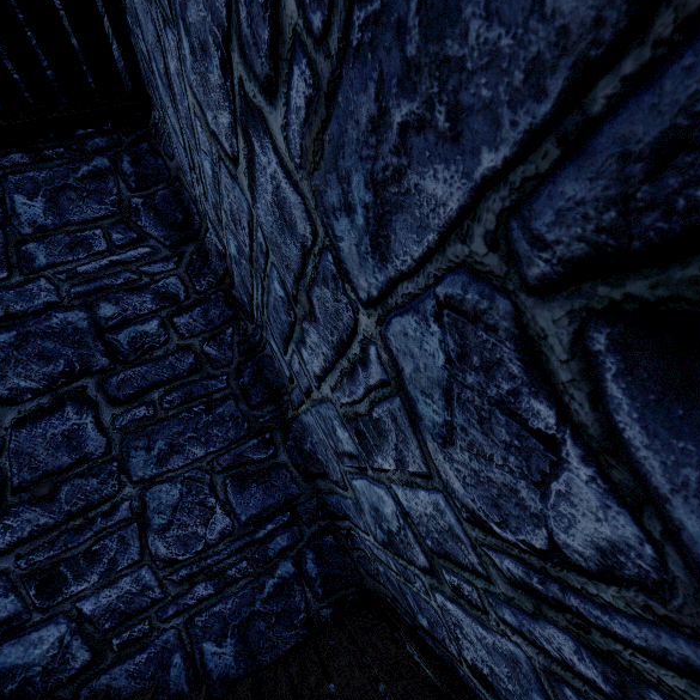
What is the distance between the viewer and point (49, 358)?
13.1 feet

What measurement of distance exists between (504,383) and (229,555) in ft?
12.9

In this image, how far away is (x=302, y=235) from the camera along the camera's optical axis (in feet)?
5.67

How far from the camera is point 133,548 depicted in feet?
12.2

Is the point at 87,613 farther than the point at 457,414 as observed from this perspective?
Yes

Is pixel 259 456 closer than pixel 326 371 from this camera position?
No

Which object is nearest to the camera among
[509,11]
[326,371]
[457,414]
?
[509,11]

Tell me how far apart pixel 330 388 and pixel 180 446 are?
2500 mm

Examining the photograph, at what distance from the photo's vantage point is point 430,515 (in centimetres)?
168

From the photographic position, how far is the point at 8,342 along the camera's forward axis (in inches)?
156

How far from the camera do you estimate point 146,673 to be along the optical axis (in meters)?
3.48

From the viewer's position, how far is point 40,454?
376 cm

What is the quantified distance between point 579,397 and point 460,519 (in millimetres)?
894

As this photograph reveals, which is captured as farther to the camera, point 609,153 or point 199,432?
point 199,432

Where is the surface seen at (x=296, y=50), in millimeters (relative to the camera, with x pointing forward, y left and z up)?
(1150, 155, 874)

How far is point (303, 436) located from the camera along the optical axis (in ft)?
13.3

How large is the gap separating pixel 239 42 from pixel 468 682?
11.3 feet

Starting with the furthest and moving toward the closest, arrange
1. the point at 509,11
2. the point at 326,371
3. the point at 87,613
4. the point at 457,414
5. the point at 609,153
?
the point at 87,613, the point at 326,371, the point at 457,414, the point at 509,11, the point at 609,153

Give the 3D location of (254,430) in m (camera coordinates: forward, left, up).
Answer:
(4.26, 1.05, -0.90)

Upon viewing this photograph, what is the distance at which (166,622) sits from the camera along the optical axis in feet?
11.9

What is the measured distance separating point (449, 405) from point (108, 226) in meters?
4.79

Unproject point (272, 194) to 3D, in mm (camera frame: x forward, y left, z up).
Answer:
(1876, 370, 746)

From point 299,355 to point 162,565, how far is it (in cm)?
270
